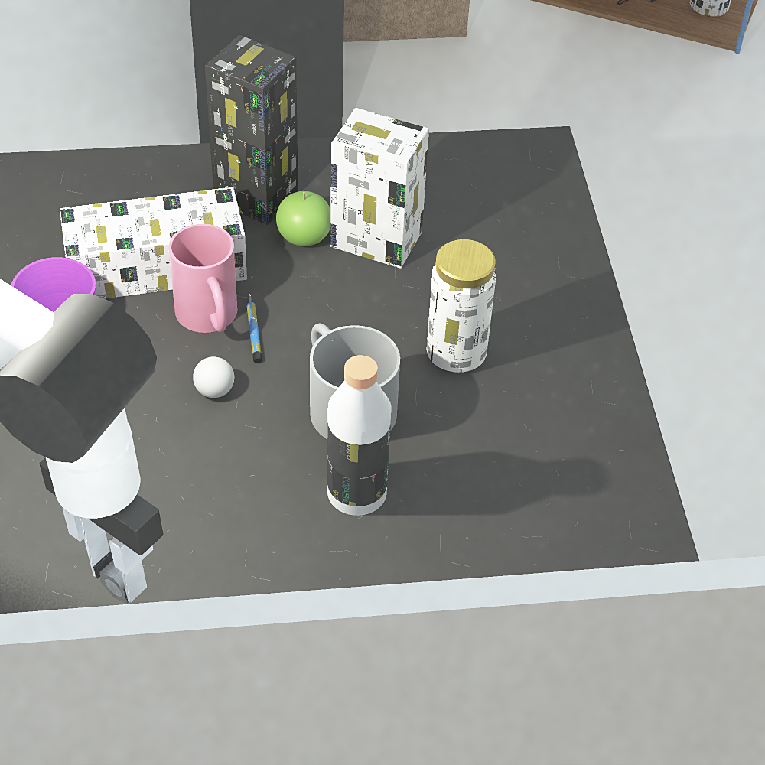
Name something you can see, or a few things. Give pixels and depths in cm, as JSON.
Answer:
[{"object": "bottle", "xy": [358, 440], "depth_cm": 142.6}, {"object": "ball", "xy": [213, 377], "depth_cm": 157.8}]

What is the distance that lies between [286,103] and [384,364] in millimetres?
329

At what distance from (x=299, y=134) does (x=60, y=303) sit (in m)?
1.54

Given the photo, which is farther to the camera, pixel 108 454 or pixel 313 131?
pixel 313 131

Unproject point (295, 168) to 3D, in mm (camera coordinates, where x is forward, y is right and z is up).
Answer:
(1790, -101, 249)

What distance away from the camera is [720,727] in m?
1.00

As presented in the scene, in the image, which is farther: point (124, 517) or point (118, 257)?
point (118, 257)

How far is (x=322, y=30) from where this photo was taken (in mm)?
2941

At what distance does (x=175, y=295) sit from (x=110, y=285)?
0.08 metres

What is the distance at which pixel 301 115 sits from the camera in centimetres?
308.8

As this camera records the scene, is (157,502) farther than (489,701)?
Yes

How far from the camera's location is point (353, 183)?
168.0 cm

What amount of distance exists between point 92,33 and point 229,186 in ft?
5.75

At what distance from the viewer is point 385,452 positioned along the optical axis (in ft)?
4.80

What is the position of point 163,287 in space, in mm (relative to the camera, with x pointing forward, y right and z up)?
(1705, -243, 106)

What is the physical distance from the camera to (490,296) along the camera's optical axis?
61.84 inches

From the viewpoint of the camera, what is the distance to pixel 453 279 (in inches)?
60.61

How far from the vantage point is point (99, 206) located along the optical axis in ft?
5.56
